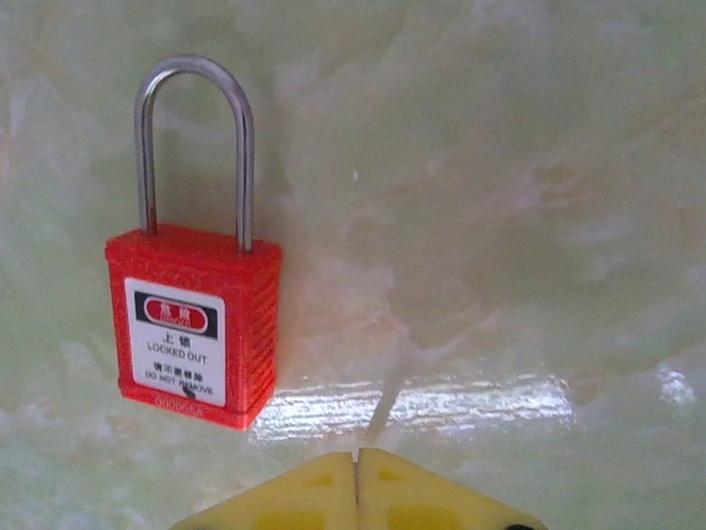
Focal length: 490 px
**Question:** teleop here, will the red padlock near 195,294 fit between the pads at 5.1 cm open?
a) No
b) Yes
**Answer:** b

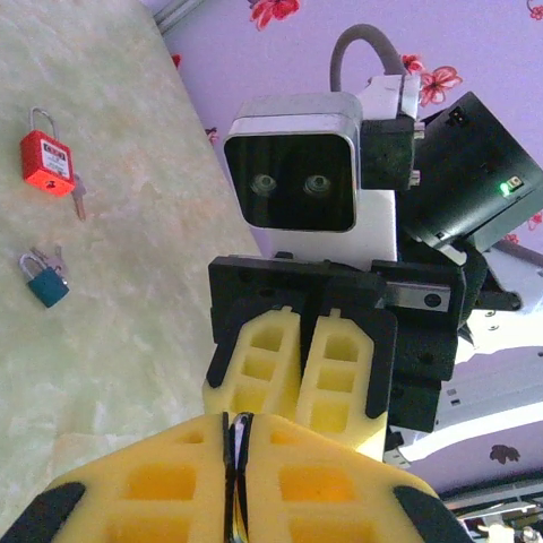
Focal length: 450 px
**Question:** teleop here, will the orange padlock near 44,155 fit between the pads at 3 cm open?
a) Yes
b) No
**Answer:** b

